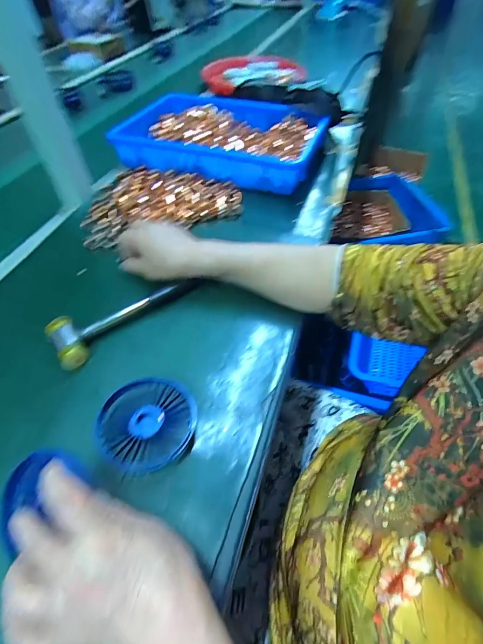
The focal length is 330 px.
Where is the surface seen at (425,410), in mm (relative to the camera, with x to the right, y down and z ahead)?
(136, 66, 245)

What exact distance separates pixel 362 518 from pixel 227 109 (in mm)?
726

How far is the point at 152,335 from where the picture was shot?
1.239 feet

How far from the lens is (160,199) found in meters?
0.515

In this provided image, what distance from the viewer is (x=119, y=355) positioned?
1.202 feet

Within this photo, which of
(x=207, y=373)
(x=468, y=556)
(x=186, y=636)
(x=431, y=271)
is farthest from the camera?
(x=207, y=373)

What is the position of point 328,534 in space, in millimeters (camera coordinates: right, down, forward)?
(77, 190, 297)

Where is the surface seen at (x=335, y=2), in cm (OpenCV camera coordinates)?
(49.1, -167.3, 174.3)

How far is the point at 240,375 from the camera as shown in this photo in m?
0.348

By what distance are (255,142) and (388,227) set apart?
92.7 centimetres

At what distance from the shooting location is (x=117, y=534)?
8.42 inches

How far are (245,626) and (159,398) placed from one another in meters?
0.284

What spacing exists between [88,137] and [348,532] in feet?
3.141

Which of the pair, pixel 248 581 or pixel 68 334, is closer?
pixel 68 334

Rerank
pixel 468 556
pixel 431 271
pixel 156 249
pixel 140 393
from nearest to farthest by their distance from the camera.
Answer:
pixel 468 556 < pixel 431 271 < pixel 140 393 < pixel 156 249

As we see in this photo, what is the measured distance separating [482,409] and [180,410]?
24.1 cm

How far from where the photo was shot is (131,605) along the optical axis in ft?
0.638

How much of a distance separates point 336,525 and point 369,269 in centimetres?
24.7

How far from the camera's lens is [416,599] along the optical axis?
0.185 metres

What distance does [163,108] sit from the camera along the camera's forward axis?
26.03 inches

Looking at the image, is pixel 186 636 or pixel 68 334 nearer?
pixel 186 636

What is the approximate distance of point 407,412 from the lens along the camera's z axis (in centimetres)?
25.3

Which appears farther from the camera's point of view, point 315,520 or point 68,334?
point 68,334
